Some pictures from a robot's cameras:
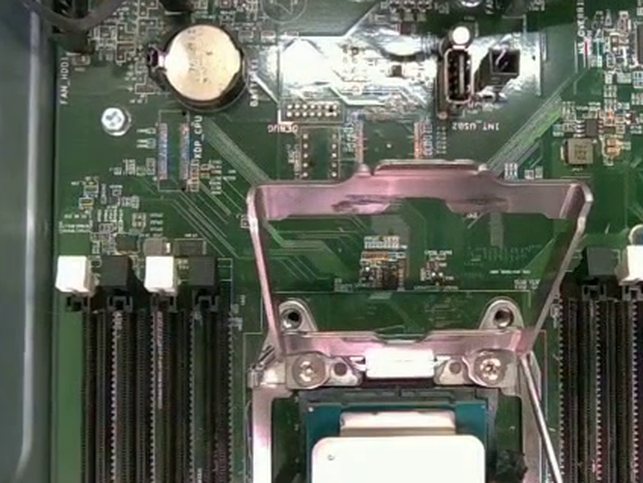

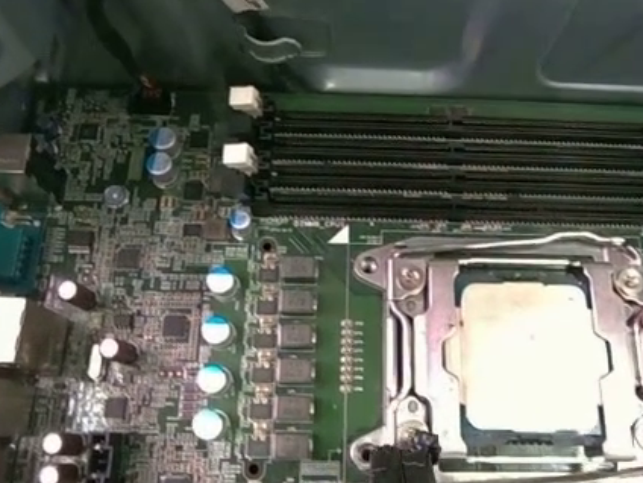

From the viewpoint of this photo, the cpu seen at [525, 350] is 175 mm away.
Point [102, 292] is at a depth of 191 mm.
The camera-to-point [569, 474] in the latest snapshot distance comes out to 169 mm.
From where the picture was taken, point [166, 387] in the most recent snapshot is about 182 mm away.
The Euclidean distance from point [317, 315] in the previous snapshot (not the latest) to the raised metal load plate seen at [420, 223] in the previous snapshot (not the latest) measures 37 mm.
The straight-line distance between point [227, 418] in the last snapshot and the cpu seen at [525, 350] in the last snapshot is 90 mm.
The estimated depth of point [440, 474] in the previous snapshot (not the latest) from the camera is 142 mm.
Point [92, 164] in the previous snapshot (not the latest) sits 163 mm from the camera.
